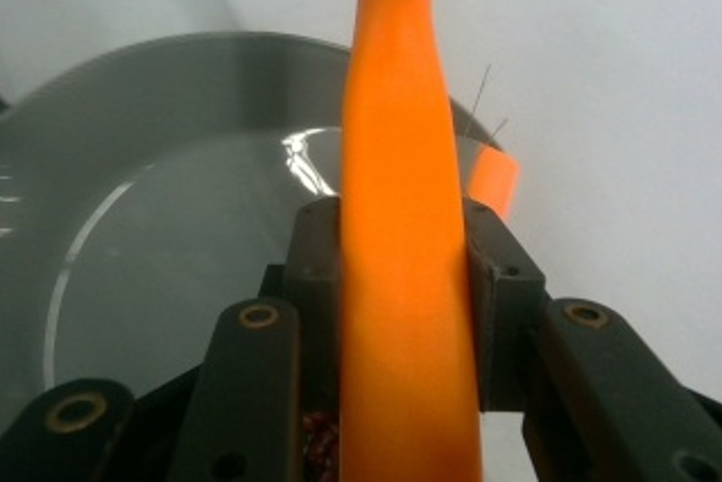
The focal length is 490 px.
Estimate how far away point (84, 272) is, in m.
0.162
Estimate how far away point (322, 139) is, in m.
0.184
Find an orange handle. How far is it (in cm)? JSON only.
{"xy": [410, 397], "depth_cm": 7.6}
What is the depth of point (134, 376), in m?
0.149
